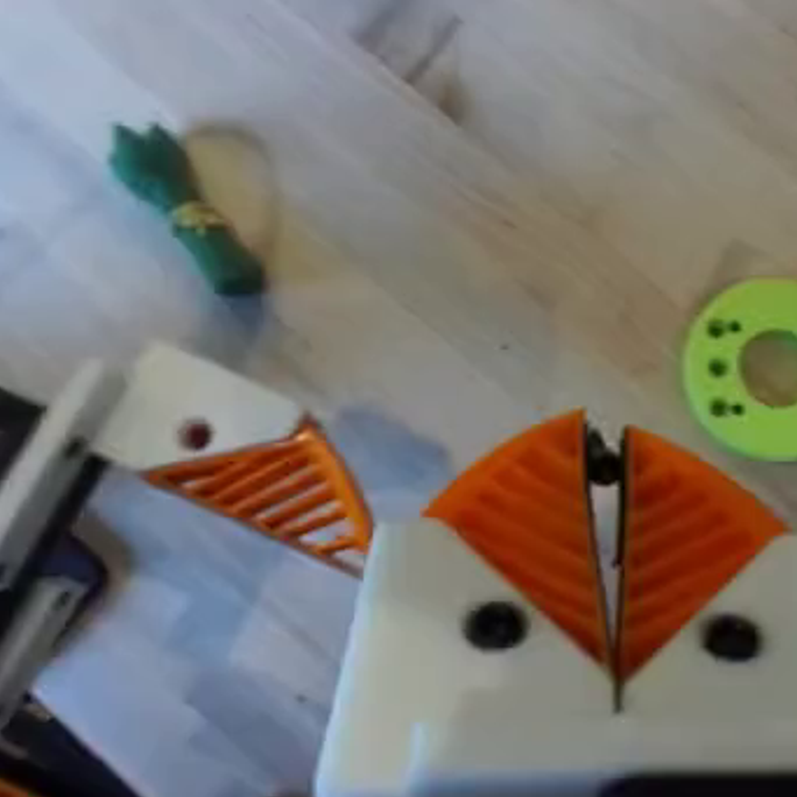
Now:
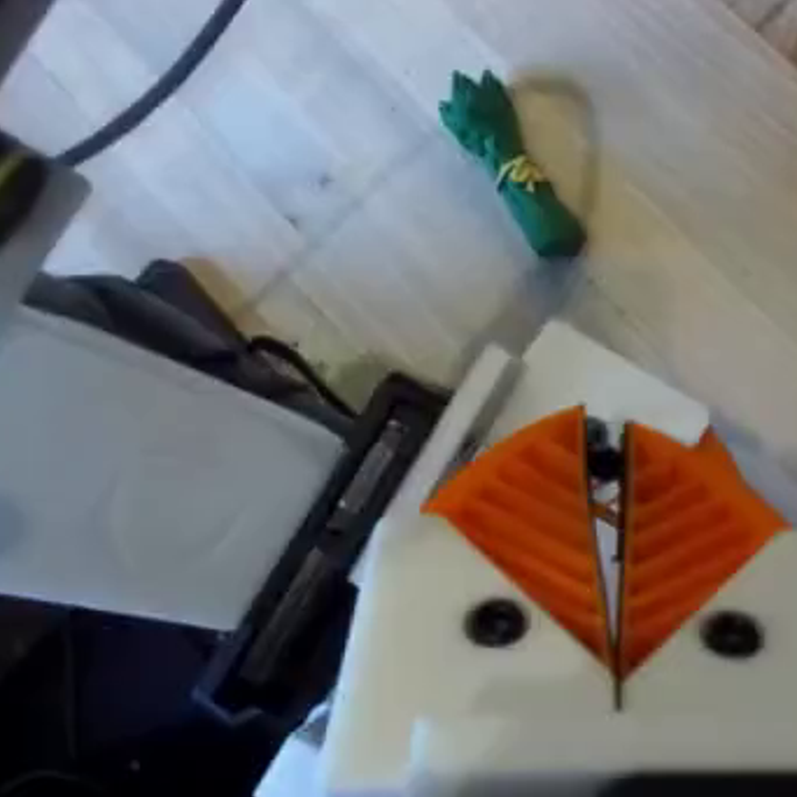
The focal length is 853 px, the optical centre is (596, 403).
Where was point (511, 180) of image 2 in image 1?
[182, 225]
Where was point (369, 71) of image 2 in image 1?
[40, 127]
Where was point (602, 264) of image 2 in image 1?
[285, 301]
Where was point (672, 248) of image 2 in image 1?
[349, 282]
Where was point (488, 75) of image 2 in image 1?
[156, 128]
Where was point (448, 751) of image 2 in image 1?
moved
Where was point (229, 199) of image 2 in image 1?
out of view
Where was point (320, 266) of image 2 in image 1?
out of view
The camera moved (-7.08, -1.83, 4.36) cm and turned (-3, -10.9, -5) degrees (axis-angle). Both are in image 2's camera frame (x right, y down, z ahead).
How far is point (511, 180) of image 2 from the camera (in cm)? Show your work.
Match in image 1: (182, 225)
Lens distortion: small
With the camera's turn undone = (182, 225) rotated by (3, 10.9, 5) degrees = (381, 165)
Parallax in x = 381 - 511 = -130 px
Pixels from centre = 381 - 596 = -215 px
Depth = (focal length × move right - pixels from centre × move ahead) / parallax = (853 × (-7.08) - (-215) × 4.36) / (-130) = (-6039.24 - (-937.4)) / (-130) = -5101.84 / (-130) = 39.2 cm
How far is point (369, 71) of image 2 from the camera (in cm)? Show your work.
Match in image 1: (40, 127)
Lens distortion: small
With the camera's turn undone = (40, 127) rotated by (3, 10.9, 5) degrees = (265, 68)
Parallax in x = 265 - 369 = -104 px
Pixels from centre = 265 - 596 = -331 px
Depth = (focal length × move right - pixels from centre × move ahead) / parallax = (853 × (-7.08) - (-331) × 4.36) / (-104) = (-6039.24 - (-1443.16)) / (-104) = -4596.08 / (-104) = 44.2 cm
